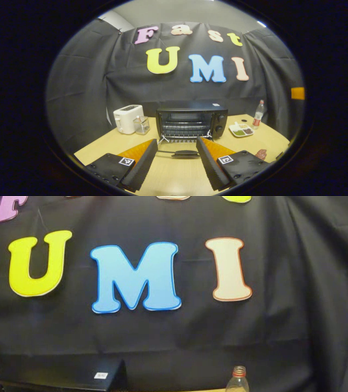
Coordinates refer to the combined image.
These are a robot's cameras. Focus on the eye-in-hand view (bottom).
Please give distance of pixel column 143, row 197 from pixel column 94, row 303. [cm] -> About 53.0 centimetres.
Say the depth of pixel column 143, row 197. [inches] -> About 31.9 inches.
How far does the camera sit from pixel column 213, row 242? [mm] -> About 807 millimetres.
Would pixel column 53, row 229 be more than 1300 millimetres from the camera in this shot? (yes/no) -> No.
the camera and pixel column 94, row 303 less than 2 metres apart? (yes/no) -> Yes.
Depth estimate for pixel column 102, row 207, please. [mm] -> About 791 millimetres.
